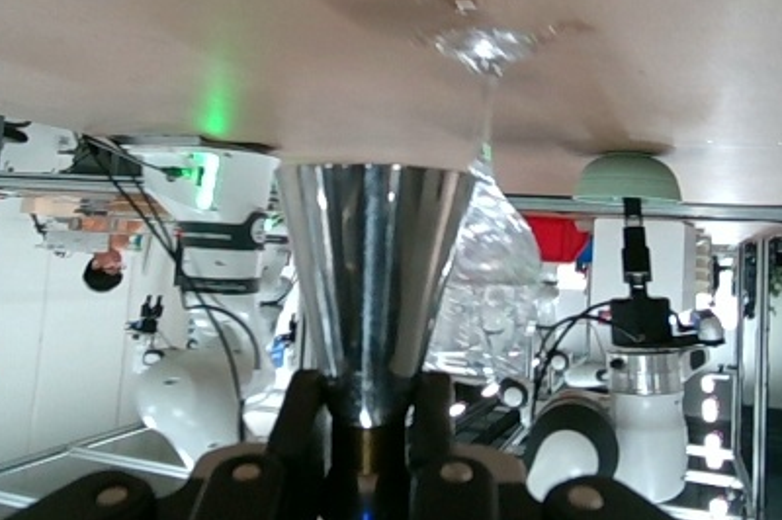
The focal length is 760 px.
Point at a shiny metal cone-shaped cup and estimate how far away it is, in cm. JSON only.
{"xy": [374, 227], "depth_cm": 13.5}
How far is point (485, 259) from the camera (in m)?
0.451
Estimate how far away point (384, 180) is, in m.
0.135
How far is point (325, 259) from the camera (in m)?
0.138
